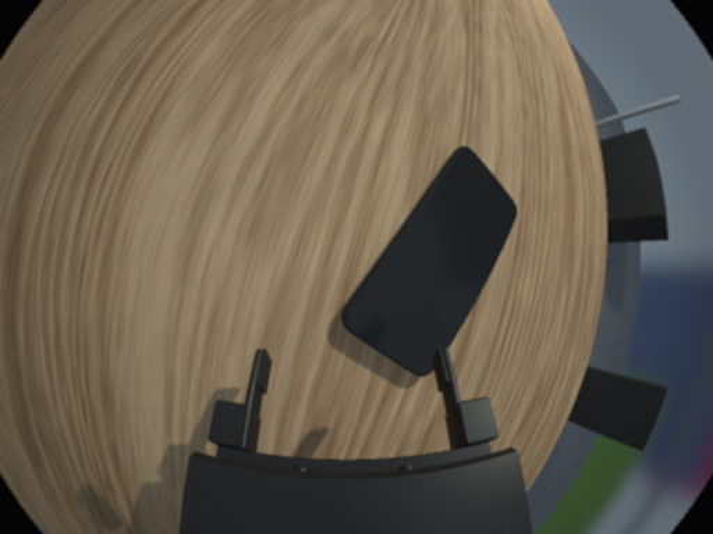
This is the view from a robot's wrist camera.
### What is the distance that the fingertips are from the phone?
The gap from the gripper tips to the phone is around 3.1 in.

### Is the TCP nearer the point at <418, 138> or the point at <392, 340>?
Of the two candidates, the point at <418, 138> and the point at <392, 340>, the one nearest the TCP is the point at <392, 340>.

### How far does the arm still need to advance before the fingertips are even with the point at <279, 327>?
Counting only the direction the gripper points, the point at <279, 327> is ahead of the jaw tips by 0.9 in.

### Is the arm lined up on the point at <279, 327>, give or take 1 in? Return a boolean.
false

